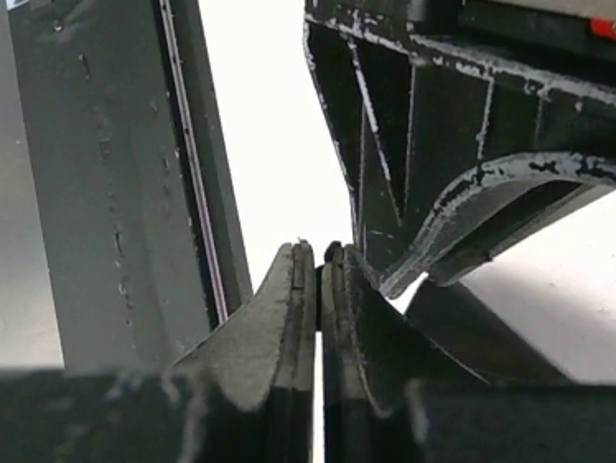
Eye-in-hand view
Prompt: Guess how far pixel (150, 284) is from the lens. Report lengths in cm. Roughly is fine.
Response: ~43 cm.

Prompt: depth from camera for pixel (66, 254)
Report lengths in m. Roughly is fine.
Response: ~0.46 m.

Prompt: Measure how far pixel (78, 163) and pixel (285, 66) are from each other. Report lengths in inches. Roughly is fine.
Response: ~7 in.

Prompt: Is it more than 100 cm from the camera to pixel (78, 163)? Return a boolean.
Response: False

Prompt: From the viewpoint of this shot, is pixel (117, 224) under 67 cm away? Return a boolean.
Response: True

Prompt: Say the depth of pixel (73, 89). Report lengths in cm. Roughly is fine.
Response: ~44 cm.

